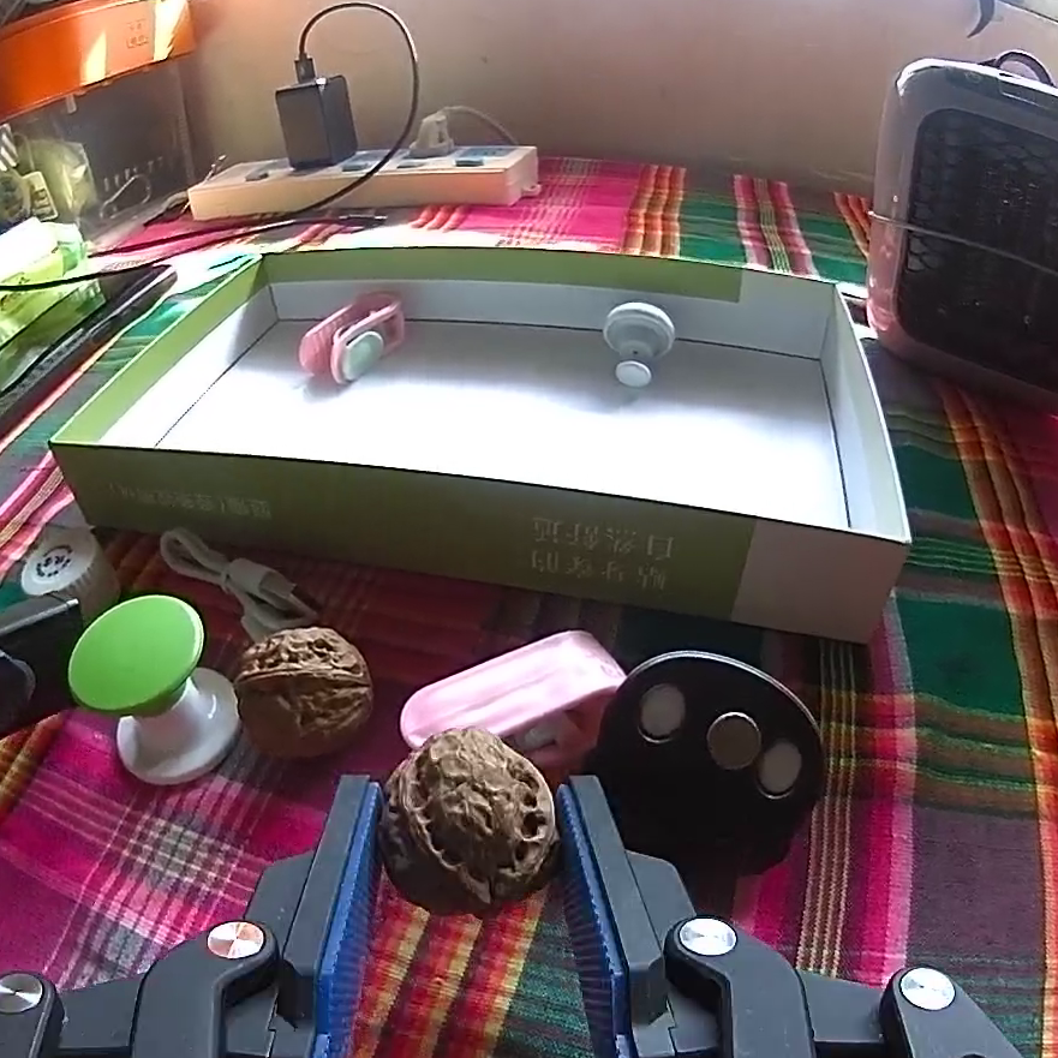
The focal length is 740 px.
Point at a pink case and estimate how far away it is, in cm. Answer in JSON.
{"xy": [515, 691], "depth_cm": 14.4}
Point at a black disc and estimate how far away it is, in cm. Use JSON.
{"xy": [713, 751], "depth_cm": 13.3}
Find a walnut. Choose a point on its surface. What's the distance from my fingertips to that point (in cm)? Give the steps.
Where the fingertips would meet: at (466, 816), depth ≈ 12.9 cm
Walnut: at (470, 823), depth ≈ 10.5 cm
Forward = object depth - fingertip depth = 10.5 - 12.9 = -2.4 cm
Right of the fingertips ≈ 0.0 cm
Down from the fingertips ≈ -0.6 cm
Distance = √(forward² + right² + down²) = √((-2.4)² + 0.0² + (-0.6)²) = 2.5 cm
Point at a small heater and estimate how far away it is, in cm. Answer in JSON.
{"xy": [1014, 234], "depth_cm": 18.7}
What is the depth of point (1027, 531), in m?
0.190
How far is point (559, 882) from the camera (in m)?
0.140
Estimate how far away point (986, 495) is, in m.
0.203
